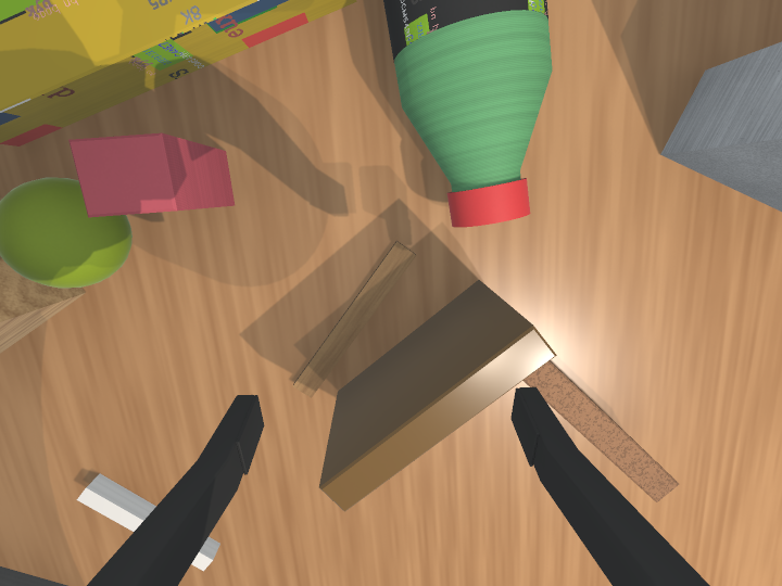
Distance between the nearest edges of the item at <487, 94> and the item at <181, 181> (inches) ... 3
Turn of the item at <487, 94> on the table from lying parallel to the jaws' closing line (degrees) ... 80
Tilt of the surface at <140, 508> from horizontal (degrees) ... 90
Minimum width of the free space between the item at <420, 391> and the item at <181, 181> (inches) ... 4
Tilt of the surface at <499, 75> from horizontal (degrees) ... 23
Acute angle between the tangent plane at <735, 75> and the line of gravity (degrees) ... 0
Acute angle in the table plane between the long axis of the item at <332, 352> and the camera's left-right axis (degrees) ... 54
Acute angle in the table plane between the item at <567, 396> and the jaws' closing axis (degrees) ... 44
